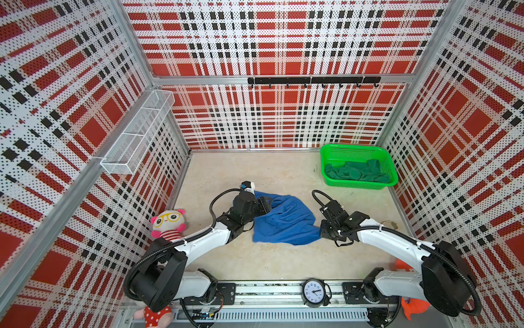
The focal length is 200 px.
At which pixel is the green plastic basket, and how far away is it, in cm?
(330, 154), 114.5 cm
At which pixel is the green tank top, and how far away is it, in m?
(369, 171), 1.109 m
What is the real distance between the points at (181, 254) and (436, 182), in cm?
96.0
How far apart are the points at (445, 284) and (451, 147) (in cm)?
55.5
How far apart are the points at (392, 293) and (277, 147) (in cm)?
93.1
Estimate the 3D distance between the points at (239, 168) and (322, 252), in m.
0.627
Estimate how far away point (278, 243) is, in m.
0.864
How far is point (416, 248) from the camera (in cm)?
46.2
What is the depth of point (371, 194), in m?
1.031
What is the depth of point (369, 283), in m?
0.656
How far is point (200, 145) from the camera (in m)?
1.256
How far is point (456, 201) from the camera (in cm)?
73.0
